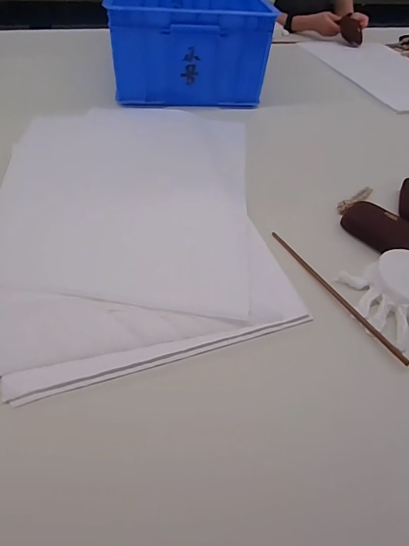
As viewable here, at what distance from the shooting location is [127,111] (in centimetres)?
79.4

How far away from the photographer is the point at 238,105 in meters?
0.844

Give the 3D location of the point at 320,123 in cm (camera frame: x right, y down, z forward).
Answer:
(28.8, -36.9, 85.8)

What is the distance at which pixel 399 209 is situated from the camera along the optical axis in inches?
24.98

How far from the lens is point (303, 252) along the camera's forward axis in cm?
54.8

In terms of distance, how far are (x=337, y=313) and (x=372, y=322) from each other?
45 mm

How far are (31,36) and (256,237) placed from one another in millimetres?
1037

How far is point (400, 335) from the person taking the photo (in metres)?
0.468

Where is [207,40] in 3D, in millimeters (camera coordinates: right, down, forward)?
(6, -495, 718)

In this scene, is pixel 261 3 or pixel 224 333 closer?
pixel 224 333

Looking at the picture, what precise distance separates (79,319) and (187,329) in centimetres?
12.8

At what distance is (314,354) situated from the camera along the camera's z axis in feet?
1.527

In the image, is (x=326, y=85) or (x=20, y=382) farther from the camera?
(x=326, y=85)

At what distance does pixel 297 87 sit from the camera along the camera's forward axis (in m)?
0.923

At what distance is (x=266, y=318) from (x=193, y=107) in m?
0.598

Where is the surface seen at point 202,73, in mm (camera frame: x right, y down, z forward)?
(-3, -454, 773)

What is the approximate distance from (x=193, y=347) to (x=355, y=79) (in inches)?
43.96

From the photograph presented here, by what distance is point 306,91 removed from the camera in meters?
0.923

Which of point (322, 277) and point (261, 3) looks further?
point (261, 3)

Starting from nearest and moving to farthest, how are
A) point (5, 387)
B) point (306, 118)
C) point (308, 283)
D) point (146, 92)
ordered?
point (5, 387) < point (308, 283) < point (146, 92) < point (306, 118)

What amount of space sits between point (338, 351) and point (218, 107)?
2.100 feet

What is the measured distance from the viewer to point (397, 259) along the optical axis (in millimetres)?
506

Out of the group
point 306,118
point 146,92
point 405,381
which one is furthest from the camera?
point 306,118
